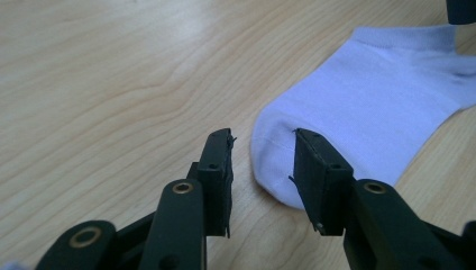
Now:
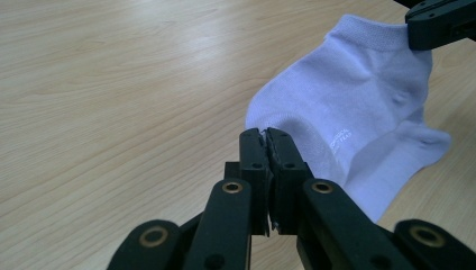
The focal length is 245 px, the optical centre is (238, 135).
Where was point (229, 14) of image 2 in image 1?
out of view
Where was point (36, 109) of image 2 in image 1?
out of view
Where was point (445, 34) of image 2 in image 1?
moved
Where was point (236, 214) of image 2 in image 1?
on the gripper
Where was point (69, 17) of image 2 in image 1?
out of view
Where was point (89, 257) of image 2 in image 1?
out of view
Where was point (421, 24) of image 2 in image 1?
moved
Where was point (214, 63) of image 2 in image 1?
[67, 69]
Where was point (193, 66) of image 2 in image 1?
[26, 80]
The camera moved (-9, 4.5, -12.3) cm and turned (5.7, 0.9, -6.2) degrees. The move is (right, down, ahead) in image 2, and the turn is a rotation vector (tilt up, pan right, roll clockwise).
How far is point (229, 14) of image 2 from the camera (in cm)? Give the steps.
Same point in image 1: out of view, so can't triangulate
Estimated depth ~ 36.5 cm
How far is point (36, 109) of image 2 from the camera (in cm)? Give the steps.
Same point in image 1: out of view, so can't triangulate
Estimated depth ~ 23.3 cm
